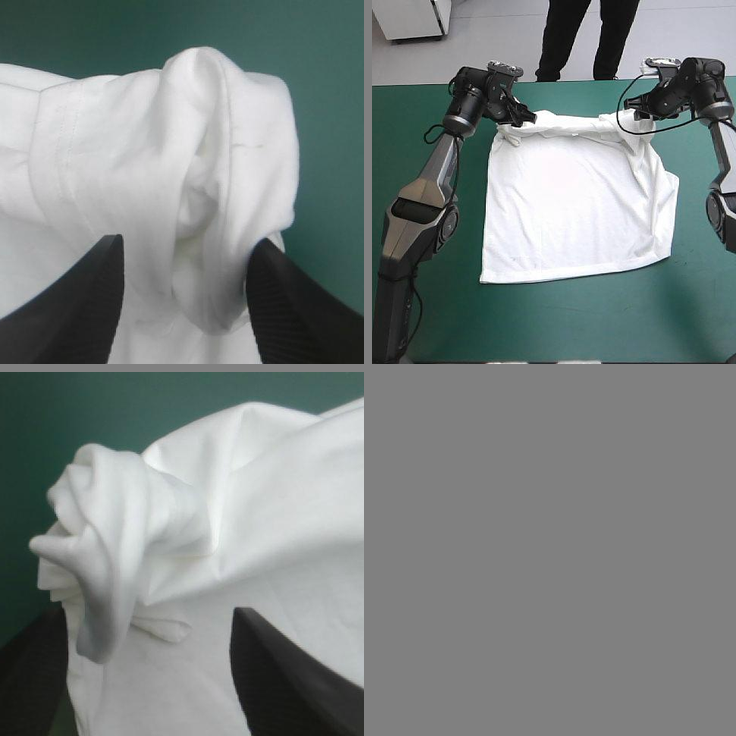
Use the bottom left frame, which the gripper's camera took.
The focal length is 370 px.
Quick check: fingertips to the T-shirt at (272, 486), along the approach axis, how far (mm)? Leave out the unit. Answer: 97
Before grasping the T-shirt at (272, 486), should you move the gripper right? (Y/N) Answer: Y
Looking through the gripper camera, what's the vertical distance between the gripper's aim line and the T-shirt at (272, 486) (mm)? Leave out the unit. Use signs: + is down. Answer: -25
